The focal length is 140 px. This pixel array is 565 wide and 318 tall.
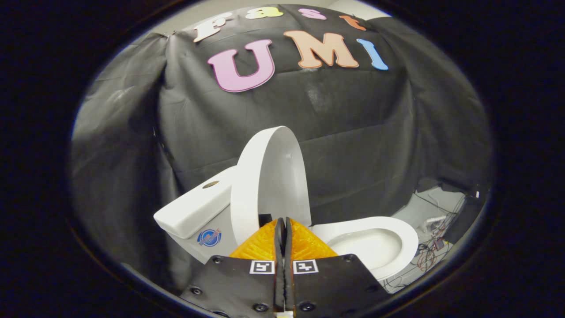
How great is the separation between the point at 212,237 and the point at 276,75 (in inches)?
26.37

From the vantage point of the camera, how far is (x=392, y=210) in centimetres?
77.0

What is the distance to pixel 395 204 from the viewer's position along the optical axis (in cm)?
75.9

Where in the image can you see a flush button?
(211, 184)

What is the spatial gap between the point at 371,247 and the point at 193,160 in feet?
2.674

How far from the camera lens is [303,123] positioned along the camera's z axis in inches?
23.67

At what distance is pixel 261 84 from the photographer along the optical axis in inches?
20.45

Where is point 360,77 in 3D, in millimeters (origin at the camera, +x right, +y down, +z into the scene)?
(382, -515, 538)

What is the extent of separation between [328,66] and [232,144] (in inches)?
23.90

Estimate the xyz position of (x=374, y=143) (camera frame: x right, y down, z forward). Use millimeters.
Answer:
(475, -132, 667)

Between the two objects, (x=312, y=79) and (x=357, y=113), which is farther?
(x=357, y=113)

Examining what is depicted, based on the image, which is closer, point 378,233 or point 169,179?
point 378,233

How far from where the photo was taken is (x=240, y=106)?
0.544 meters

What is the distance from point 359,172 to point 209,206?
2.324ft

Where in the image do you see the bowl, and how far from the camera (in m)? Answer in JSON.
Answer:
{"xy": [366, 247], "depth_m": 0.352}

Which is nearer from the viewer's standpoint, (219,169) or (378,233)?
(378,233)

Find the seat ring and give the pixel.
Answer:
[397,232]

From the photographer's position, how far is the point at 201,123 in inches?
21.04

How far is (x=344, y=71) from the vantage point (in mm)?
521

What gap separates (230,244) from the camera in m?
0.227

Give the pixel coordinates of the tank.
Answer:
[194, 207]

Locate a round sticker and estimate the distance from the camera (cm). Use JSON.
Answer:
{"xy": [209, 237], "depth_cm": 19.1}
